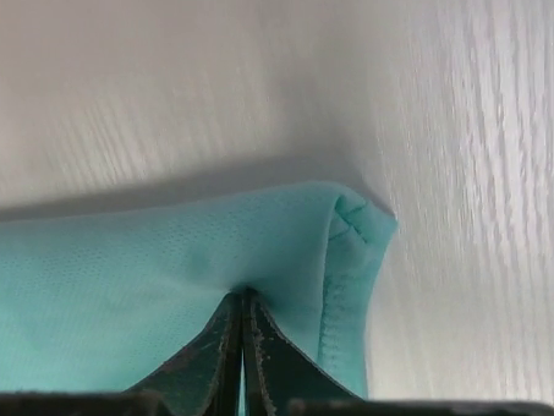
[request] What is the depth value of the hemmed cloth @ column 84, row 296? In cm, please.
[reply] 15.2 cm
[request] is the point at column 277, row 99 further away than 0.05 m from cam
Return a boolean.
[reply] true
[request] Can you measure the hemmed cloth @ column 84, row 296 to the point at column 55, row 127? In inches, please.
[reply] 2.1 in
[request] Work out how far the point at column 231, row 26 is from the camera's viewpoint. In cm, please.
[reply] 12.0 cm
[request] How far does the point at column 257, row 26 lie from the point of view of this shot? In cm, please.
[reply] 11.9 cm
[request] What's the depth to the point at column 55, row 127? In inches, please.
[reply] 5.5 in
